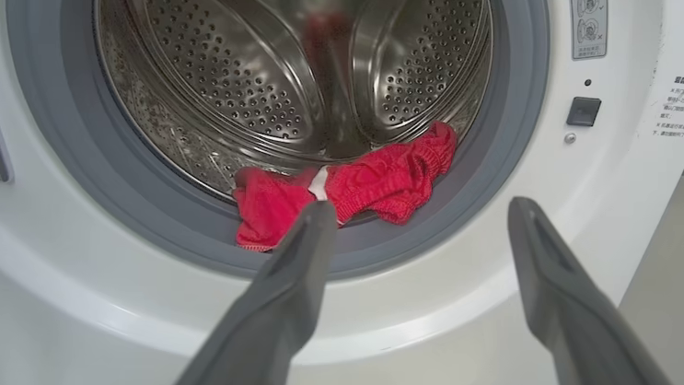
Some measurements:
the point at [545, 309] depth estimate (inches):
3
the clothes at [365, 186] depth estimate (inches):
16
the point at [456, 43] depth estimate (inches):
23
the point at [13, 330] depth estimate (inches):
15
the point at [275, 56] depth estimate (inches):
25
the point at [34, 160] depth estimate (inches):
13
